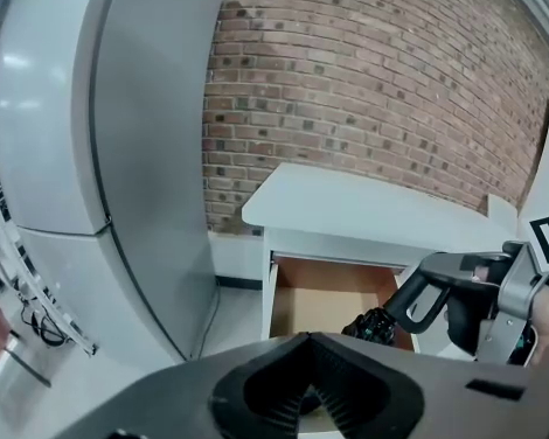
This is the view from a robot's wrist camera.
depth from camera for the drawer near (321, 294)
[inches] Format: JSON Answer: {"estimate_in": 16.0}
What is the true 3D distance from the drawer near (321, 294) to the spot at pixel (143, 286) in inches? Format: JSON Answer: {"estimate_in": 18.8}
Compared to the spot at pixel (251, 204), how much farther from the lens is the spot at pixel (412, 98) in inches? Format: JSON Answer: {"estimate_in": 12.7}
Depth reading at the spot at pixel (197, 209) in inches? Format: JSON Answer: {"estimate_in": 30.1}
